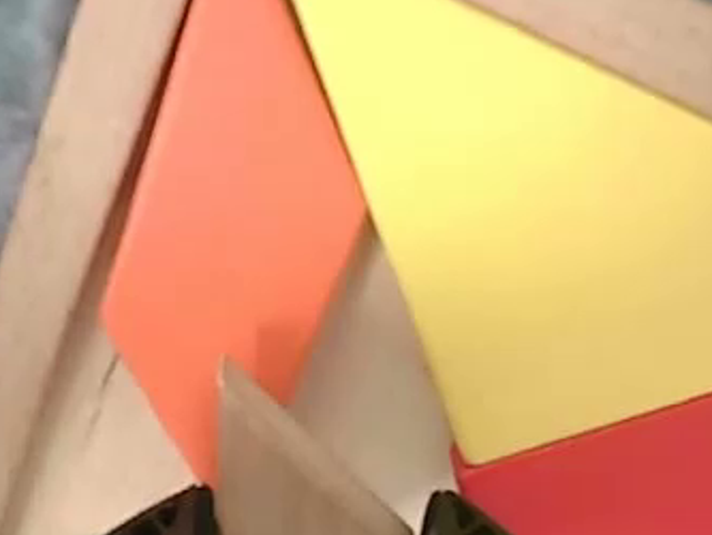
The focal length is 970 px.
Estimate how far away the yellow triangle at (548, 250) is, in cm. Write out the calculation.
True size ≈ 4.7 cm
Edges: (457, 442), (629, 83)
Size in pixels = √((629 − 457)² + (442 − 83)²) = 398 px
Distance from the camera = focal length × true size / size in pixels = 970 × 4.7 / 398 = 11.5 cm
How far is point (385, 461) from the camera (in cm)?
13.6
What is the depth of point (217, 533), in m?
0.119
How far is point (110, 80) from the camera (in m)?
0.108
